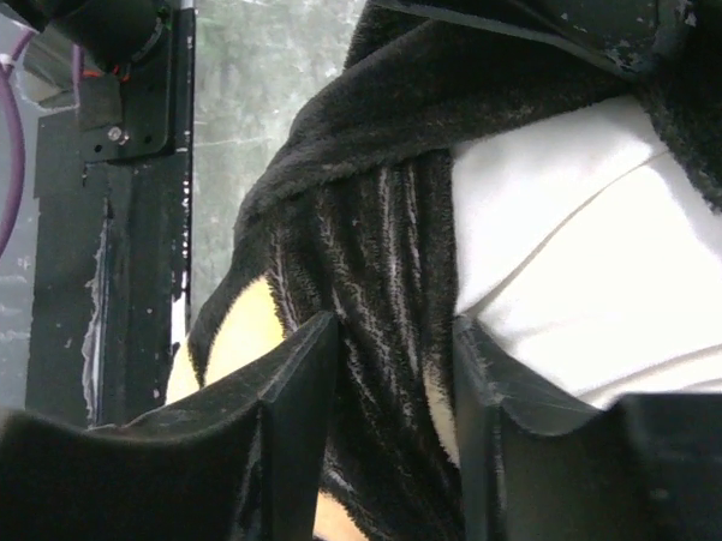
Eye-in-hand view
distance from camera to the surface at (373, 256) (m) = 0.149
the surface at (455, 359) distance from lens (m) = 0.119
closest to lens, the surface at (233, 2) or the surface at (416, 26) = surface at (416, 26)
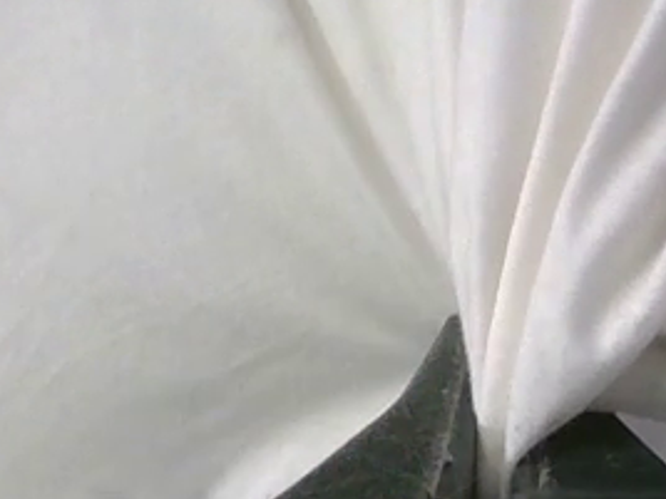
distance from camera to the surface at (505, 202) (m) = 0.113
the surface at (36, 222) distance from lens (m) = 0.190
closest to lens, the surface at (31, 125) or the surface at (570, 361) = surface at (570, 361)
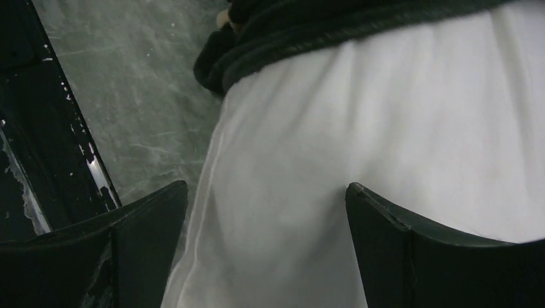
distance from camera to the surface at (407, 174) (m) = 0.139
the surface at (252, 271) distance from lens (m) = 0.159
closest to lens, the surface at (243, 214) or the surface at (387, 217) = surface at (387, 217)
